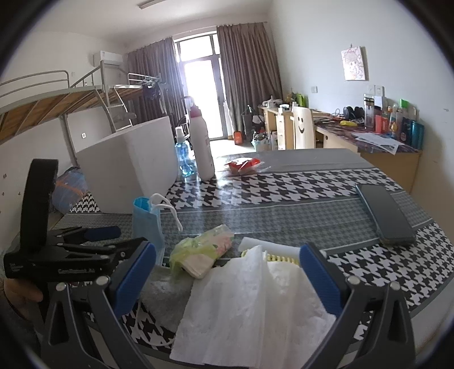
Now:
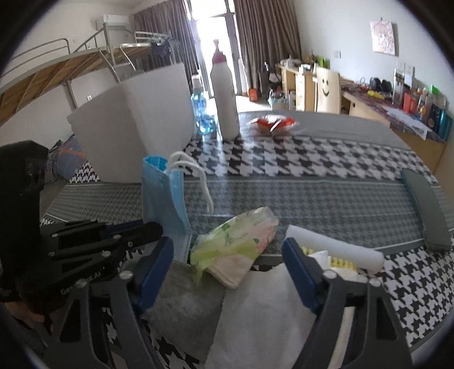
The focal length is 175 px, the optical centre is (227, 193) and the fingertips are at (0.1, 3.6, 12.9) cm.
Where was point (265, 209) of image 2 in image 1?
[223, 226]
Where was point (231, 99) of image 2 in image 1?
[205, 147]
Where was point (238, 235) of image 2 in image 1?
[202, 242]
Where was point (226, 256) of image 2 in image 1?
[193, 254]
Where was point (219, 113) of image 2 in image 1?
[197, 159]
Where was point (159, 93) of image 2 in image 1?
[150, 143]
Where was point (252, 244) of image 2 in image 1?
[212, 248]
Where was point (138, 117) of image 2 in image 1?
[135, 162]
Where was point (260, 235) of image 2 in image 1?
[218, 242]
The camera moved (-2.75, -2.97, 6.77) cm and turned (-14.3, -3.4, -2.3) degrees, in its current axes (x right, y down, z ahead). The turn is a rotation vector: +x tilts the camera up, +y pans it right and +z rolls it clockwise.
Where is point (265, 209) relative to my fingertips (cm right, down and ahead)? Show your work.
In image 1: (223, 226)
Lens distortion: small
Corrected for the turn = (223, 226) rotated by (14.3, 3.4, 2.3) degrees = (233, 182)
Shift in x = 233 - 265 = -32 px
Pixels from centre = 233 - 227 = 6 px
Depth = (focal length * move right - pixels from centre * move ahead) / shift = (175 * (-2.75) - 6 * 6.77) / (-32) = (-481.25 - 40.62) / (-32) = -521.87 / (-32) = 16.3 cm
Right of the camera = (x - centre x) * depth / focal length = (265 - 227) * 16.3 / 175 = 3.5 cm
Down from the camera = (y - centre y) * depth / focal length = (209 - 193) * 16.3 / 175 = 1.5 cm
Offset = (right, down, depth) - fingertips = (3.5, 1.5, 16.3) - (0.1, 3.6, 12.9) = (3.4, -2.1, 3.4) cm
Is that point where the fingertips would close? no
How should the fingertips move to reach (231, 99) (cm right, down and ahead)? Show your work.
In image 1: (205, 147)
Lens distortion: too large to triangulate
Estimated depth ~ 26.9 cm
Right of the camera ~ 0.7 cm
Down from the camera ~ -16.2 cm
Offset = (right, down, depth) - fingertips = (0.7, -16.2, 26.9) - (0.1, 3.6, 12.9) = (0.6, -19.8, 14.0) cm
Is that point where the fingertips would close? no
